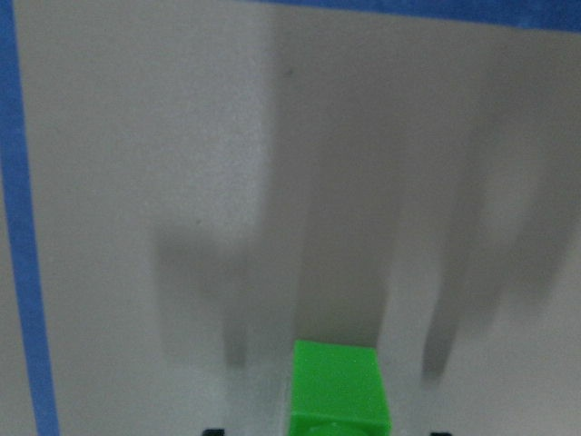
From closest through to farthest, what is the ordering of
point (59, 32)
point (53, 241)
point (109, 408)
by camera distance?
1. point (59, 32)
2. point (53, 241)
3. point (109, 408)

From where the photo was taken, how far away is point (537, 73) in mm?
131

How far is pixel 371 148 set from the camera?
0.140m

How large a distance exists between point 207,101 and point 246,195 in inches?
1.33

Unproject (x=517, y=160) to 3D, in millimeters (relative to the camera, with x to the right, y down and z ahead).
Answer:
(75, -19, 140)

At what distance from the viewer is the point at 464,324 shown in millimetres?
160

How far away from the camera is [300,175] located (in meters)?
0.143

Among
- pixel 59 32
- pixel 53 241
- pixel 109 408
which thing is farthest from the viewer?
pixel 109 408

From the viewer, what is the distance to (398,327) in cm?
16.1

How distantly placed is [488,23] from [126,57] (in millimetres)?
113

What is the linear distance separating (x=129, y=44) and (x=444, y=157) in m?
0.108

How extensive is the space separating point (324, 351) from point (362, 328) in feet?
0.056

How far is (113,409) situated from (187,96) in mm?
134

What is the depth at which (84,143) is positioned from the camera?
0.467ft

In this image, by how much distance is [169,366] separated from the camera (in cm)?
17.0

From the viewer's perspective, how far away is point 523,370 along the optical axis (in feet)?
0.544

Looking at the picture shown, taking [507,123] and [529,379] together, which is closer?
[507,123]

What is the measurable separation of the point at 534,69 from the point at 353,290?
0.094 meters

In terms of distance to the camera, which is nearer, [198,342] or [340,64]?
[340,64]

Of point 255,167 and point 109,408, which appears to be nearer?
point 255,167

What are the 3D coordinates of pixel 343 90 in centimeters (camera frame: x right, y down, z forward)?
(1.7, -4.0, 13.4)

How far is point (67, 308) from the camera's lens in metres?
0.163

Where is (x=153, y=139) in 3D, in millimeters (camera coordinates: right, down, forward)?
(-46, -26, 141)
